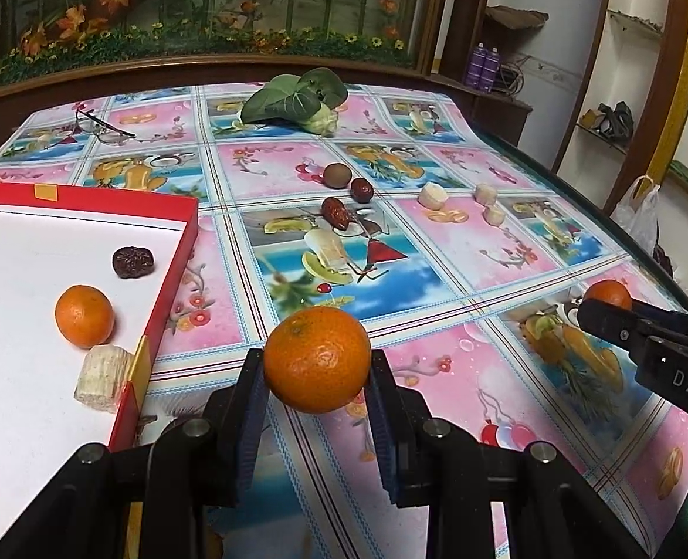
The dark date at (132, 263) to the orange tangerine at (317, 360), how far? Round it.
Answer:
14 centimetres
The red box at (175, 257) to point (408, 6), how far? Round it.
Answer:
150 centimetres
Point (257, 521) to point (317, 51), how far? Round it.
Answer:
136 centimetres
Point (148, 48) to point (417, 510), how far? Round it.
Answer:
131 centimetres
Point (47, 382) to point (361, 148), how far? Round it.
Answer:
39 centimetres
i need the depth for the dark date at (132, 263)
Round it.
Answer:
18 centimetres
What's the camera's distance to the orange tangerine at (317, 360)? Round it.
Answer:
10 centimetres
